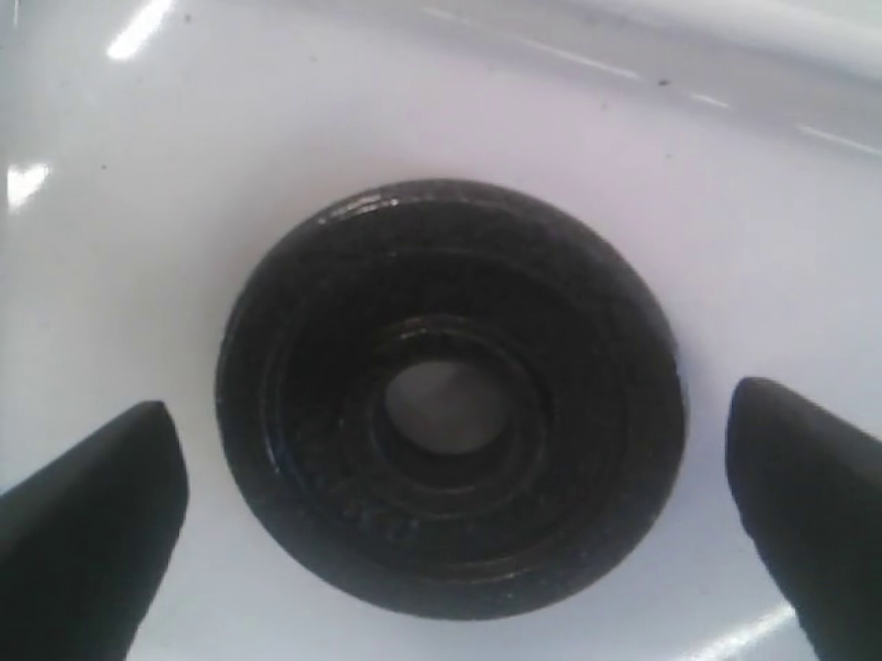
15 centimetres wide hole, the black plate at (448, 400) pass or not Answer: yes
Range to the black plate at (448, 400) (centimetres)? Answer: 13.8 centimetres
